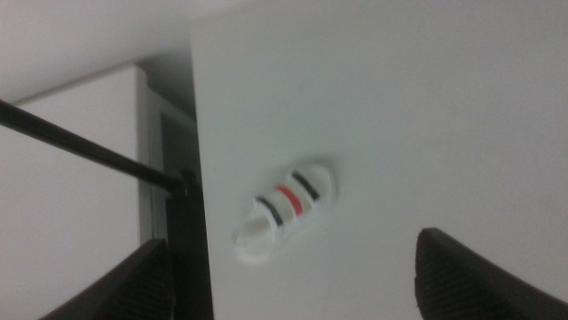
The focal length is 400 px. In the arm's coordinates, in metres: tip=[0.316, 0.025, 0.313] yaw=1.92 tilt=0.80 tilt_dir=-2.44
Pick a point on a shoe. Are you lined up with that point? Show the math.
Shoe: at (284, 212)
Spot straight below the gripper: (399, 290)
Gap right in the picture ≈ -0.093 m
Gap up in the picture ≈ 0.075 m
Picture right, in the arm's axes = (cos(yaw), sin(yaw)) = (cos(1.92), sin(1.92)) = (-0.342, 0.940)
Picture up, in the arm's axes = (-sin(yaw), cos(yaw)) = (-0.940, -0.342)
Move = gap right × picture right + gap up × picture up = -0.093 × (-0.342, 0.940) + 0.075 × (-0.940, -0.342) = (-0.039, -0.113) m
Goal = tip + move = (0.316, 0.025) + (-0.039, -0.113) = (0.277, -0.088) m
Length of the move = √((-0.039)² + (-0.113)²) = 0.120 m
Lined up (within 0.02 m)? 0.120 ≥ 0.02, so no
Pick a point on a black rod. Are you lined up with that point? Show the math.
Black rod: at (89, 147)
Spot straight below the gripper: (399, 290)
Gap right in the picture ≈ -0.266 m
Gap up in the picture ≈ 0.145 m
Picture right, in the arm's axes = (cos(yaw), sin(yaw)) = (cos(1.92), sin(1.92)) = (-0.342, 0.940)
Picture up, in the arm's axes = (-sin(yaw), cos(yaw)) = (-0.940, -0.342)
Move = gap right × picture right + gap up × picture up = -0.266 × (-0.342, 0.940) + 0.145 × (-0.940, -0.342) = (-0.045, -0.300) m
Goal = tip + move = (0.316, 0.025) + (-0.045, -0.300) = (0.271, -0.275) m
Length of the move = √((-0.045)² + (-0.300)²) = 0.303 m
Lined up (within 0.02 m)? 0.303 ≥ 0.02, so no
